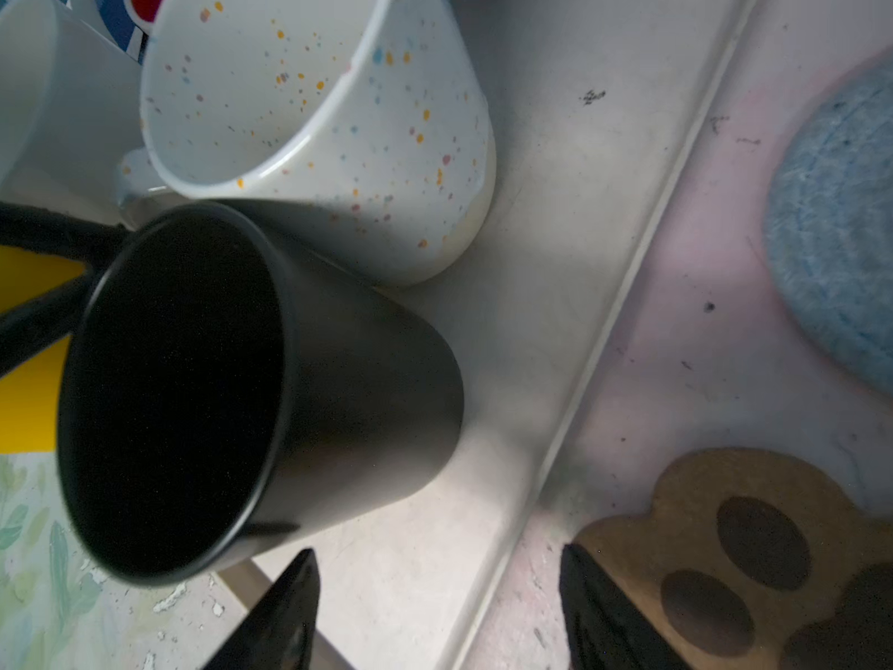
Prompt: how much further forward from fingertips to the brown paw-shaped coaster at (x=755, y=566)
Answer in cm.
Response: 1.1 cm

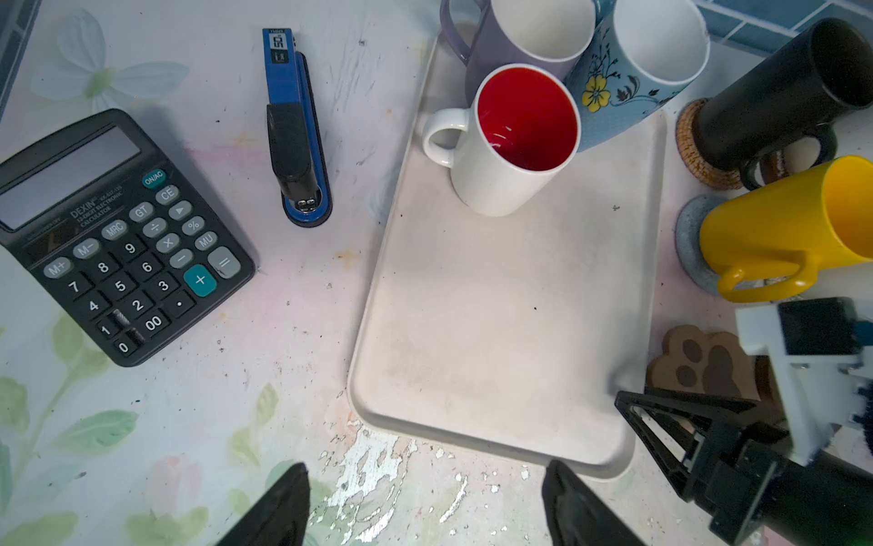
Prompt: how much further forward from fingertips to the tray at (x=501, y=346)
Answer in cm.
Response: 17.5 cm

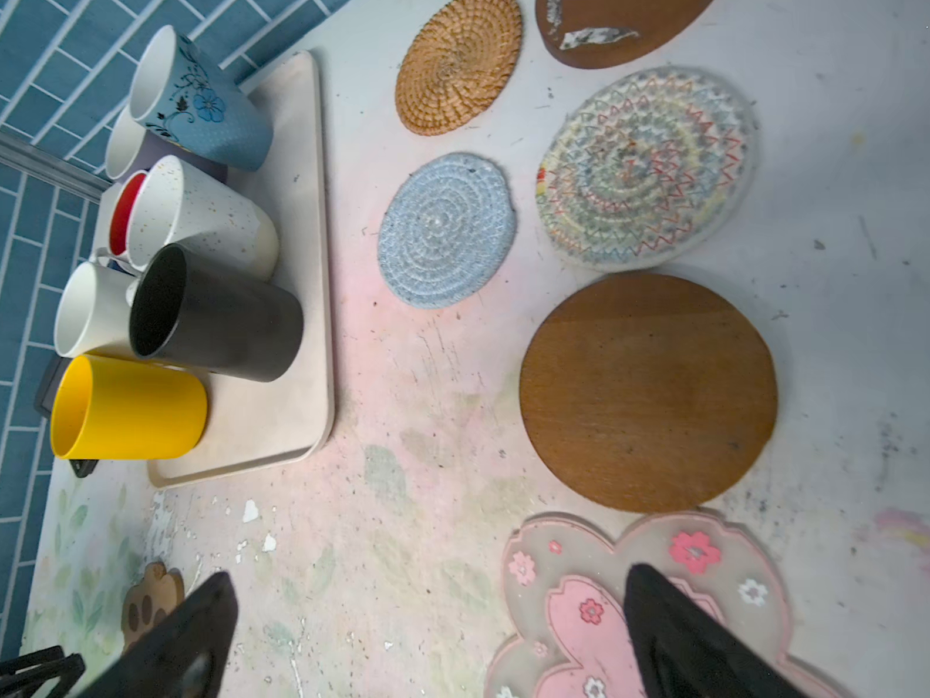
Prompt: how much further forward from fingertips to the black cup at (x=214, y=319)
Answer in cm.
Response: 19.6 cm

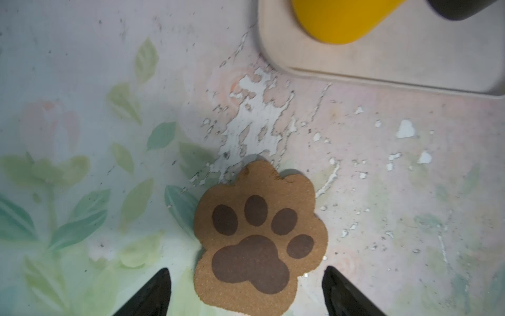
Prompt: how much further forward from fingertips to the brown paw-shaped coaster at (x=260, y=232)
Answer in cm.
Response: 5.1 cm

